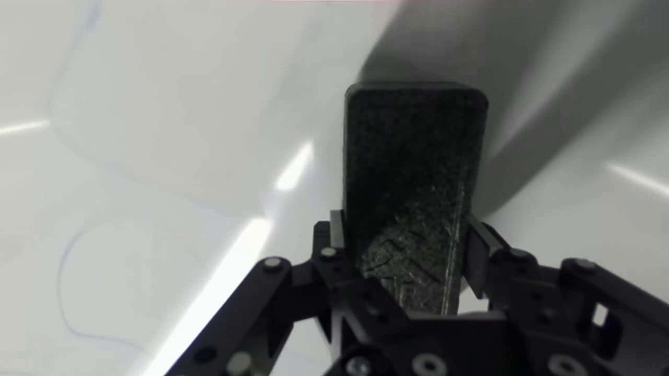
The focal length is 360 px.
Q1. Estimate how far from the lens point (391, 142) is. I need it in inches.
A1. About 5.2 inches.

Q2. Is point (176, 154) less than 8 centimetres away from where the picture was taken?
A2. No.

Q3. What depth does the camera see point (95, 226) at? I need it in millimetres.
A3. About 196 millimetres.

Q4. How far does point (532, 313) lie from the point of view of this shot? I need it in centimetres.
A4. About 8.9 centimetres.

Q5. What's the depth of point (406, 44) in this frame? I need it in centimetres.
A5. About 15.9 centimetres.

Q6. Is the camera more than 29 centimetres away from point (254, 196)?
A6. No.

